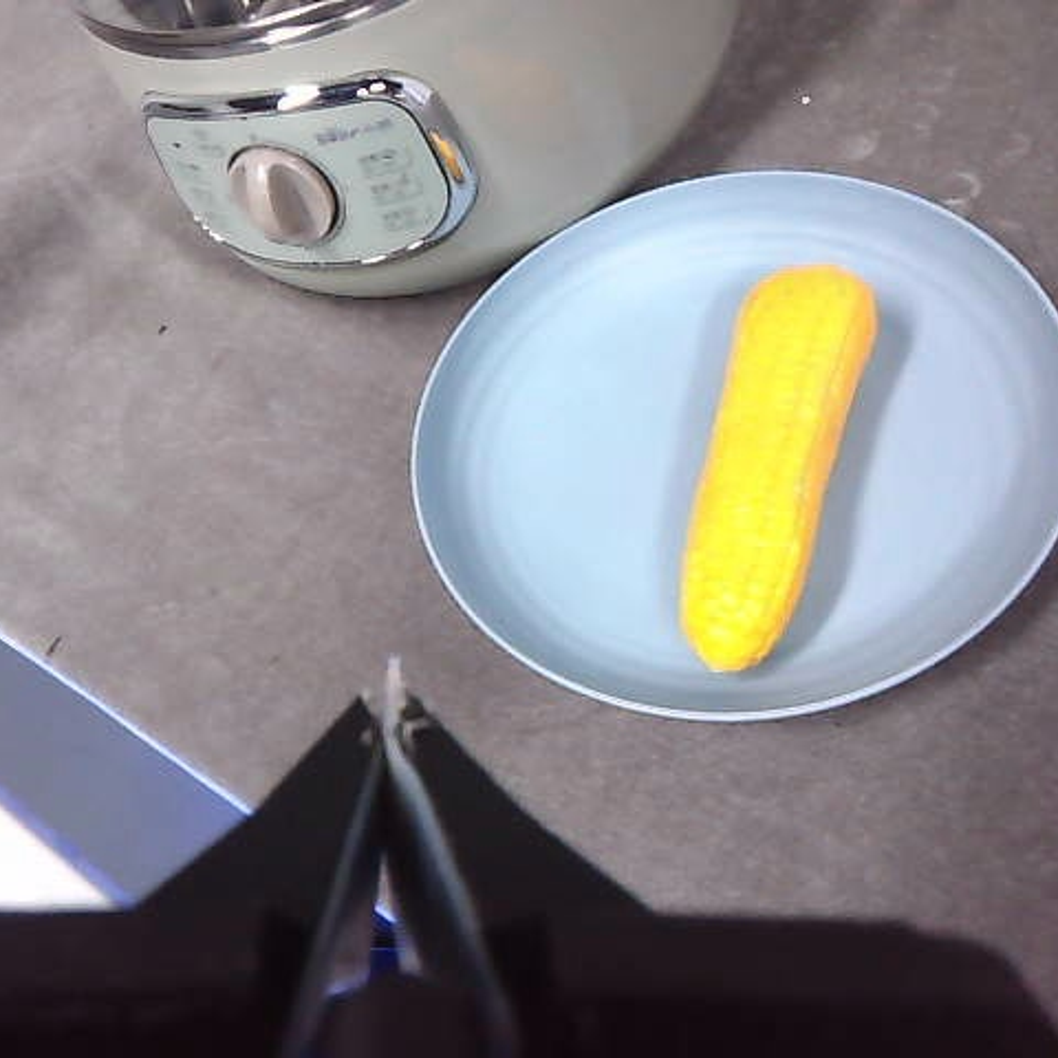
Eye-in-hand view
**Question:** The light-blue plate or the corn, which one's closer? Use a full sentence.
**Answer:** Comparing the corn with the light-blue plate, the nearer to the camera is the corn.

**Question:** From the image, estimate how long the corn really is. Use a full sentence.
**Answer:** The estimate for the length of the corn is 13.0 cm.

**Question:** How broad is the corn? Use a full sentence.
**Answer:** The width of the corn is 3.3 cm.

